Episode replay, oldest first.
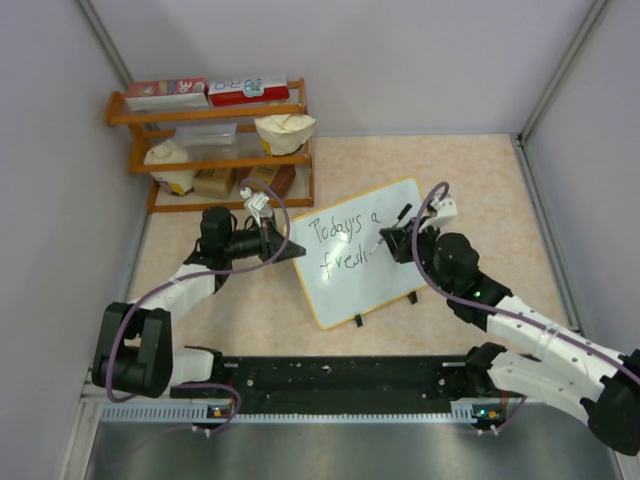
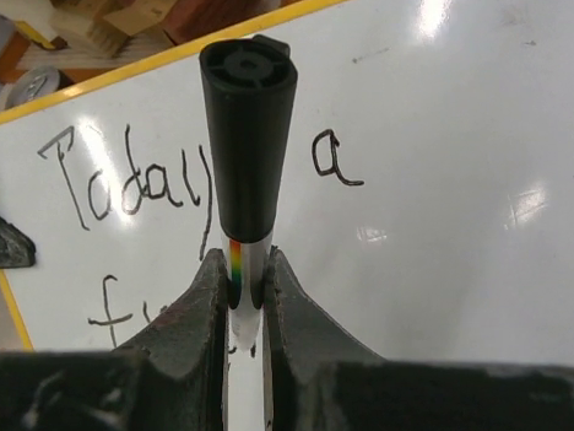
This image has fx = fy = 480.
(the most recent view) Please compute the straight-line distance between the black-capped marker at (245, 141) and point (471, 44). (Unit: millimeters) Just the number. 148
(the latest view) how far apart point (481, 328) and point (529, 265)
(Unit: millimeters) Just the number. 35
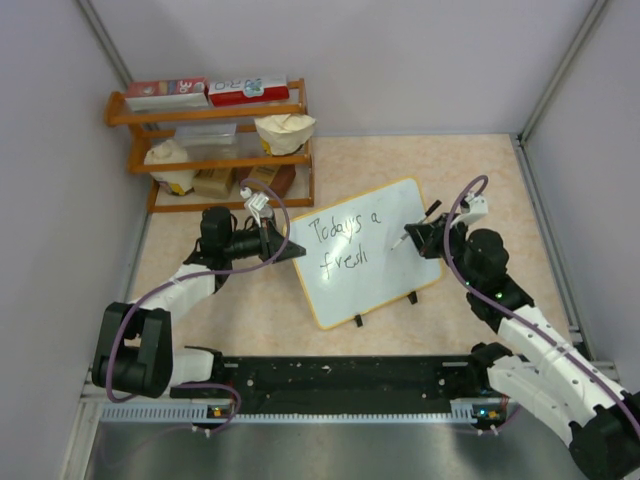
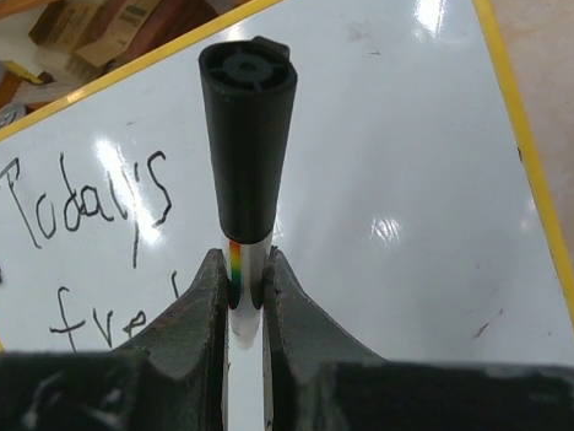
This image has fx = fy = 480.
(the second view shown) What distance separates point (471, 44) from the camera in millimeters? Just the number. 185
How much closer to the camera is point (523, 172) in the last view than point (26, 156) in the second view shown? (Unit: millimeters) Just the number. 59
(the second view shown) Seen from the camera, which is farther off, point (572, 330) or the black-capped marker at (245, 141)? point (572, 330)
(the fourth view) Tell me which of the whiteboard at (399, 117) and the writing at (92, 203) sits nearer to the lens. whiteboard
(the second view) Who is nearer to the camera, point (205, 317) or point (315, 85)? point (205, 317)
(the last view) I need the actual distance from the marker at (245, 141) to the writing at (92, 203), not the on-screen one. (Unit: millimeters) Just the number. 227
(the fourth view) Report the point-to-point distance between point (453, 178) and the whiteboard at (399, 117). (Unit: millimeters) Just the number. 35
